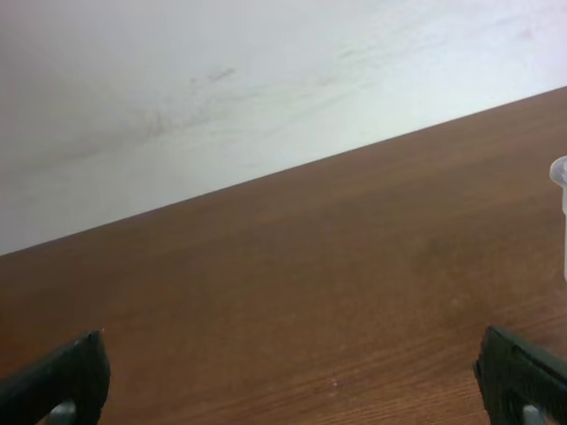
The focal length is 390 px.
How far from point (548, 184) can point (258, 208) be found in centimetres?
35.1

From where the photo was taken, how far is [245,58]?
54.7 cm

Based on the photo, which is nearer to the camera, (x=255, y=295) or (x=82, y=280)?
(x=255, y=295)

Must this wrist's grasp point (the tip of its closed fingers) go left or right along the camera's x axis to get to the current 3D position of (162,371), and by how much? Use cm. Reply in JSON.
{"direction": "left", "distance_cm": 10.8}

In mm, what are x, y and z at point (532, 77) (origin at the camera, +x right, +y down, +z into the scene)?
(386, -210, 578)

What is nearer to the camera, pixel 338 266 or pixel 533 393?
pixel 533 393

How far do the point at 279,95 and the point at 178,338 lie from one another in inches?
14.67

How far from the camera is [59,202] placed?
0.637m

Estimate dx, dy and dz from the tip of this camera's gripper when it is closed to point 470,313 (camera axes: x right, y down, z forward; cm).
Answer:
(14.2, 4.4, 19.5)

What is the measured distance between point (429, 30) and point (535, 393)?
0.579m

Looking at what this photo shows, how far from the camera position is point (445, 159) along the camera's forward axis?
0.501 meters

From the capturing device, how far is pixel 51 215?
2.126 ft

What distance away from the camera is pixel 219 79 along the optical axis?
0.559 metres

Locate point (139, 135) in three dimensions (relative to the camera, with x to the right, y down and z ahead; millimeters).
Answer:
(-219, -118, 592)

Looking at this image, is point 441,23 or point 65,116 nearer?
point 441,23

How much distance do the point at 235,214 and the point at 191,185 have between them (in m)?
0.128

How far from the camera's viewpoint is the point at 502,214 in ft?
1.232

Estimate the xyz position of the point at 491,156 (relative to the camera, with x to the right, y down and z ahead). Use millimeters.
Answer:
(264, -71, 476)

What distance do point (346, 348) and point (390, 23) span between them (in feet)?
1.493

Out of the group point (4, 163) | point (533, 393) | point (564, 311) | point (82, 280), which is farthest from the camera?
point (4, 163)

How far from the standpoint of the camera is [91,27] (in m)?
0.524

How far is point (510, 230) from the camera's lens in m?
0.353

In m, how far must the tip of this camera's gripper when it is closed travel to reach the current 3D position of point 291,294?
0.280

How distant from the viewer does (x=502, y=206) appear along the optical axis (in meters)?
0.386

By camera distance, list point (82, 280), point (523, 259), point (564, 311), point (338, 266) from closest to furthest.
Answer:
point (564, 311)
point (523, 259)
point (338, 266)
point (82, 280)

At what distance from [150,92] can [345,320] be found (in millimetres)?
435

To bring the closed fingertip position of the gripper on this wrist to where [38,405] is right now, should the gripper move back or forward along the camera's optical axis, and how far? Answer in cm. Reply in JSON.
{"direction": "back", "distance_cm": 2.4}
